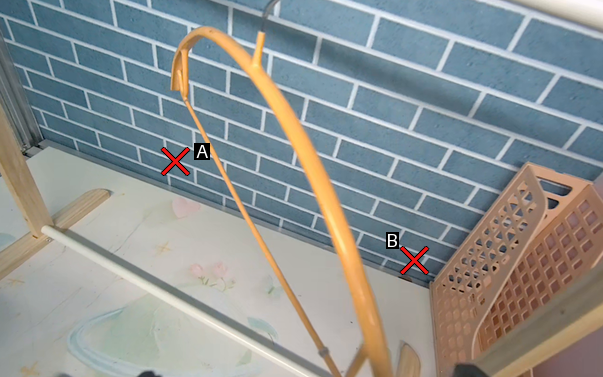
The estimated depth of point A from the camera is 62.9 centimetres.
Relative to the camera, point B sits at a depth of 60.0 centimetres.
